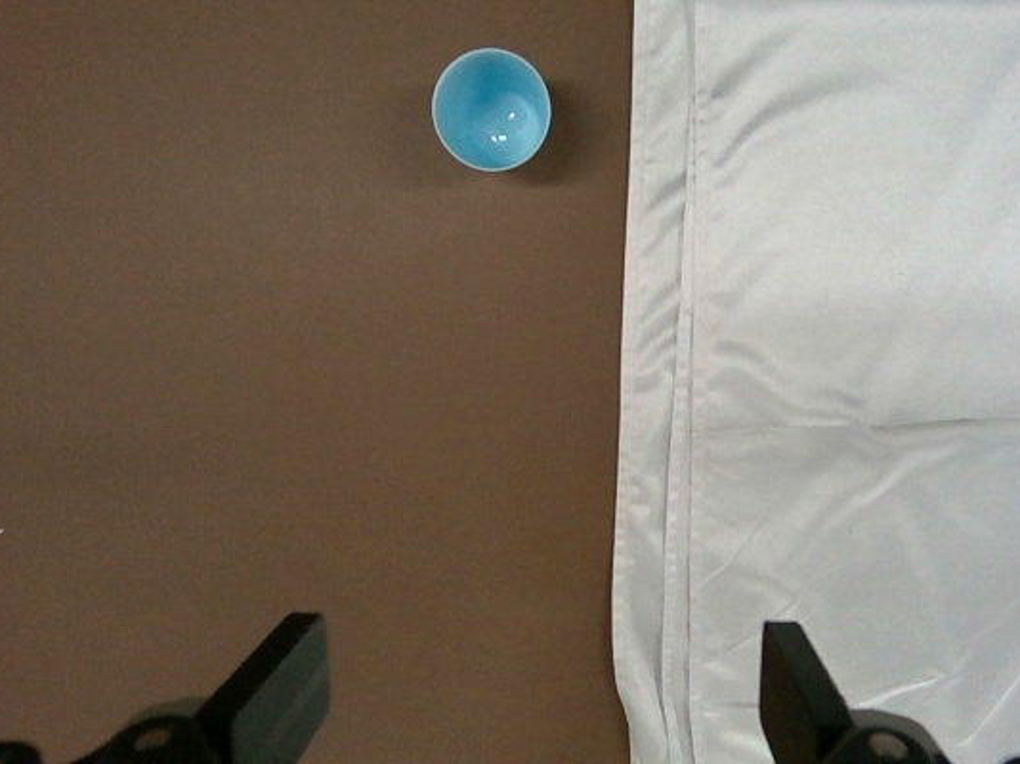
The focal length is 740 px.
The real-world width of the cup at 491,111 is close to eighty millimetres.
